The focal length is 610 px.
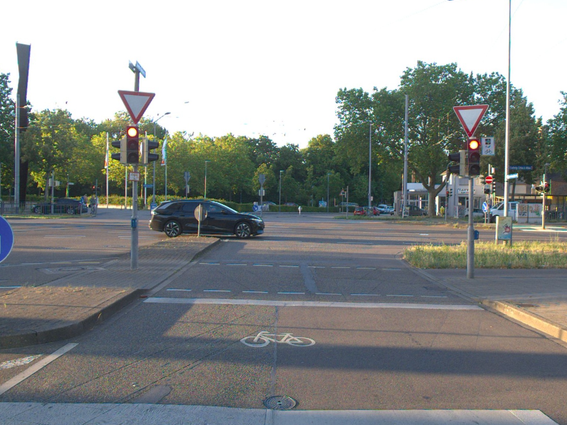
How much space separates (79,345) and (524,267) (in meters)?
13.0

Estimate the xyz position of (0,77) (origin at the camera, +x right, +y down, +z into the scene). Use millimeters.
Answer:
(-33256, -15223, 72793)

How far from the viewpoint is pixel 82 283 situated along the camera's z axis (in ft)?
38.9

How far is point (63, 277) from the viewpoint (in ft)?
42.1

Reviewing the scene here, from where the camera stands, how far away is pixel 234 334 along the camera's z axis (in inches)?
296

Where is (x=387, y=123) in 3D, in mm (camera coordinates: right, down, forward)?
(11062, -8951, 63723)

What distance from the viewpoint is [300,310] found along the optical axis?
365 inches

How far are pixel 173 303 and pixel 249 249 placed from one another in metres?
10.8

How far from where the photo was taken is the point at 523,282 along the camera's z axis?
510 inches

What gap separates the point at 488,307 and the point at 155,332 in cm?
559

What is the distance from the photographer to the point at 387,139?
6300 cm

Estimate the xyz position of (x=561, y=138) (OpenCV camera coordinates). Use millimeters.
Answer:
(31437, -8000, 67125)

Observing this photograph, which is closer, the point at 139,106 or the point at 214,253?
the point at 139,106

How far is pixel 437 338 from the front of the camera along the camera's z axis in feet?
24.3

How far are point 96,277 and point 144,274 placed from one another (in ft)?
3.29

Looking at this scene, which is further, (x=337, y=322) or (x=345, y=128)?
(x=345, y=128)

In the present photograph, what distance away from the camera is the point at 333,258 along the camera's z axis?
18.1 metres

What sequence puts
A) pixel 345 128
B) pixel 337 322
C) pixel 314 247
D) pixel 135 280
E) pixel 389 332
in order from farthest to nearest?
pixel 345 128 > pixel 314 247 > pixel 135 280 > pixel 337 322 > pixel 389 332

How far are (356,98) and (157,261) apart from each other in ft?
173

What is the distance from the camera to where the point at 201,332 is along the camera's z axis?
7568mm

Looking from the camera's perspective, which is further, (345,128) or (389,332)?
(345,128)

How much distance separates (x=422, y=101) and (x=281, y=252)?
47169 millimetres

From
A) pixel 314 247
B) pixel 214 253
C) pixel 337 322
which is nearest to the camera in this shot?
pixel 337 322
